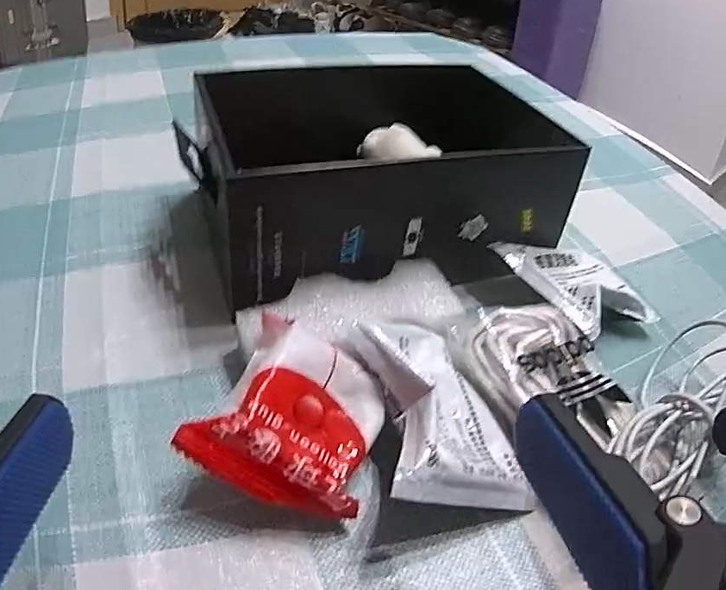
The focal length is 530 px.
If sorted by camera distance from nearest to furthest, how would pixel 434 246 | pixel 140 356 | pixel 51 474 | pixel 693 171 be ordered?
1. pixel 51 474
2. pixel 140 356
3. pixel 434 246
4. pixel 693 171

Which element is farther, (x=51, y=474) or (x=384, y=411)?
(x=384, y=411)

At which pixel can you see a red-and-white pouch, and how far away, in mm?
(291, 439), 153 mm

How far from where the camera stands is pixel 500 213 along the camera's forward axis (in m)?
0.24

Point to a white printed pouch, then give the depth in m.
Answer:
(463, 430), 0.174 m

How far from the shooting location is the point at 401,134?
0.30m

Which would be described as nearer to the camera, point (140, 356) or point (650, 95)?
point (140, 356)

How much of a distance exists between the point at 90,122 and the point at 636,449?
41.6cm

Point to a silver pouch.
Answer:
(575, 275)

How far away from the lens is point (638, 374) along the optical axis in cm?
23.3

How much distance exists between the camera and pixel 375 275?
0.24 m

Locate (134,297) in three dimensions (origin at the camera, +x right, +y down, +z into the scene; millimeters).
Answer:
(-106, 2, 232)

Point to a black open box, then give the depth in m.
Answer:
[385,206], 0.215 m

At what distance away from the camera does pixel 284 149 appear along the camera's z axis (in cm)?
30.4

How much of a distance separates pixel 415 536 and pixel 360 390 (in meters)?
0.06

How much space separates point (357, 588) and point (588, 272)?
0.20 meters

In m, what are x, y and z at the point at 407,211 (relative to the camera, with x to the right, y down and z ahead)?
(0.019, -0.035, 0.221)

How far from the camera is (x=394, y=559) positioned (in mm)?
160

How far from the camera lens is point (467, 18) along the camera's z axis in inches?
57.47

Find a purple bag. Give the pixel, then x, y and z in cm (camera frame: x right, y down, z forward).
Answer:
(558, 25), at (54.1, -69.2, 120.8)

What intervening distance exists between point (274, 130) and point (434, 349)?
0.554 feet

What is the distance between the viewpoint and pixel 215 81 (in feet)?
0.86

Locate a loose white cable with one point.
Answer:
(696, 404)
